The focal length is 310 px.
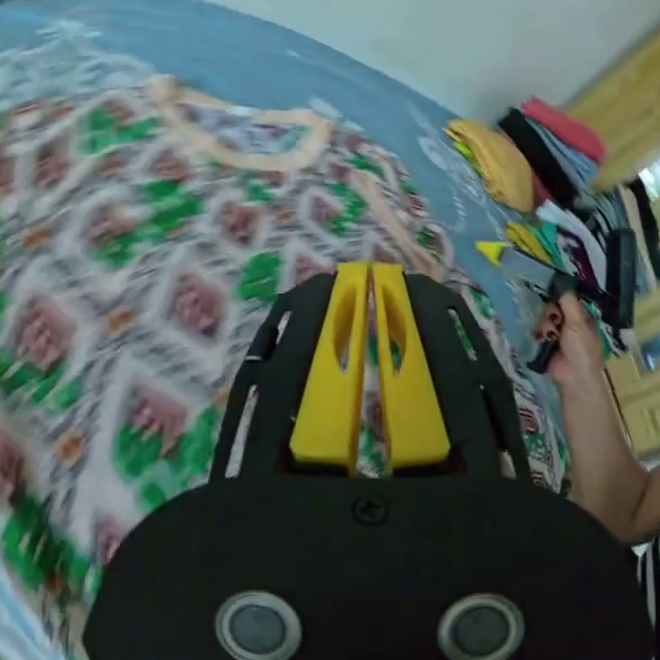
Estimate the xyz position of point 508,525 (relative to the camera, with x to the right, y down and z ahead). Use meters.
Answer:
(0.031, 0.038, 0.046)

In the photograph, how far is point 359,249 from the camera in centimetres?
21.4

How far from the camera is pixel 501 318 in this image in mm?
286

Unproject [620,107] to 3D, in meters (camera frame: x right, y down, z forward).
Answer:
(1.398, -1.019, 0.777)

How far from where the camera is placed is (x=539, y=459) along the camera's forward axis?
0.795 feet

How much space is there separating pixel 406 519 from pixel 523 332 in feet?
1.061

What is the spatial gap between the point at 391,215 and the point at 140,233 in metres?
0.199

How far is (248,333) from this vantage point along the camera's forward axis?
0.547 ft

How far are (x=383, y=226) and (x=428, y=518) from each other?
0.228 m

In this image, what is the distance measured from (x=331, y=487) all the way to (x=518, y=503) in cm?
3.6

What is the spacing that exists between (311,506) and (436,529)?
0.90 inches

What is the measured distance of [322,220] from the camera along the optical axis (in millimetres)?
208

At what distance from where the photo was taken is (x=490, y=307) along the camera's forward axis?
11.12 inches

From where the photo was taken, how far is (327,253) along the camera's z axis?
0.199 meters

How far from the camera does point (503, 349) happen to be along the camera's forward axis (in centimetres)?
27.4

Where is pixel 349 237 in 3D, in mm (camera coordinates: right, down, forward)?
(13, -66, 213)

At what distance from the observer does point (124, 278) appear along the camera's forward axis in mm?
139

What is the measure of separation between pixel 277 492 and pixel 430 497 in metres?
0.029
